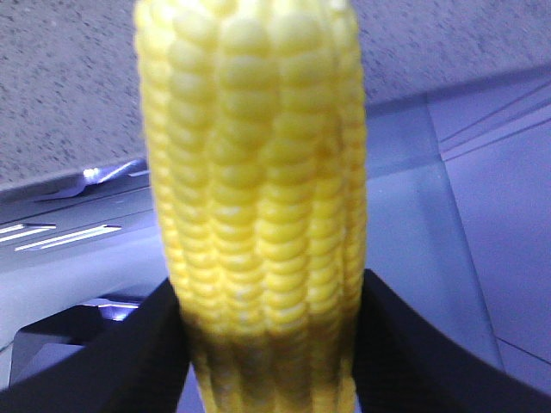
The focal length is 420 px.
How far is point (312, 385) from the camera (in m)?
0.10
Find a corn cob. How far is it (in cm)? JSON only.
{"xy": [259, 172], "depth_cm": 7.6}
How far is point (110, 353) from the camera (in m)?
0.07
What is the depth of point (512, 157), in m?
0.77
